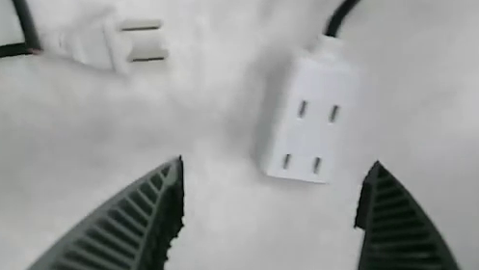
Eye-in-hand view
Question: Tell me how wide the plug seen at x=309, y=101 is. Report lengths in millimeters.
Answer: 34

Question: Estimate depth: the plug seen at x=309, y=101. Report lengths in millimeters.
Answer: 167

